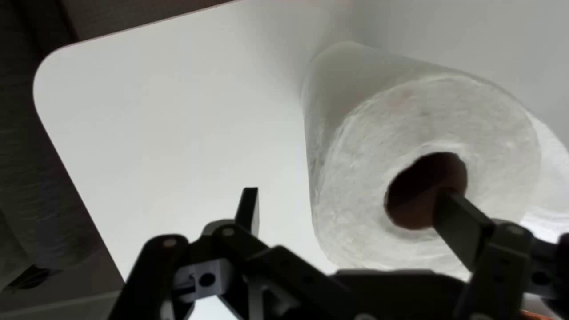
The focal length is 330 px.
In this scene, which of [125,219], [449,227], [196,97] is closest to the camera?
[449,227]

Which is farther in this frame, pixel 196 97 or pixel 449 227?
pixel 196 97

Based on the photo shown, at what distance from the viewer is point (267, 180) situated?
48.9cm

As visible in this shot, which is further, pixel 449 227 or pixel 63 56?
pixel 63 56

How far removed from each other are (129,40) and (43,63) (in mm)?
125

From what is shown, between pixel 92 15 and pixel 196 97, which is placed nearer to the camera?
pixel 196 97

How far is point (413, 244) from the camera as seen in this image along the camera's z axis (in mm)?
175

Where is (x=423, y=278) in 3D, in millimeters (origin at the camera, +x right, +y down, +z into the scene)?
(40, 34, 95)

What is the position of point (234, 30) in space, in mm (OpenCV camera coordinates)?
(-66, -168, 417)

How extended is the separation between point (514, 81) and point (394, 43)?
167mm

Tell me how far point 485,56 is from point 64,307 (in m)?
1.975

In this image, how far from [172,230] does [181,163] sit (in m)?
0.120

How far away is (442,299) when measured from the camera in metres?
0.086

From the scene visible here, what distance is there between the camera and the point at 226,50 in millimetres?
426

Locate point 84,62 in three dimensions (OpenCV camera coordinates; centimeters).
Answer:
(-27.0, -13.4, 43.6)

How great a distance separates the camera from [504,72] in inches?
16.72

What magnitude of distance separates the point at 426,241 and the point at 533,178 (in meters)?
0.060

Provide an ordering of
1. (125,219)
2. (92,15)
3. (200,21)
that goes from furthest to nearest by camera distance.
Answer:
(92,15) > (125,219) > (200,21)

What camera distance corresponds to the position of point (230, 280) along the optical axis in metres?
0.118

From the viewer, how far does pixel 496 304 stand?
74 millimetres

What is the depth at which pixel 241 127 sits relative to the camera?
0.461 metres

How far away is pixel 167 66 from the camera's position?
43.5 centimetres

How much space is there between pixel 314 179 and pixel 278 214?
0.345 metres
